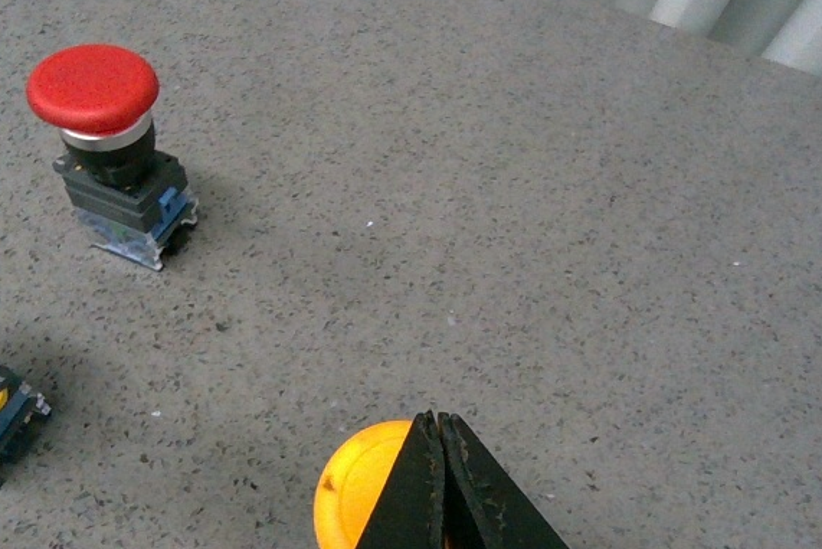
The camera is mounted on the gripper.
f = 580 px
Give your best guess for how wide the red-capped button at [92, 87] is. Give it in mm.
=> roughly 38 mm
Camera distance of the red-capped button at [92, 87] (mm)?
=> Roughly 176 mm.
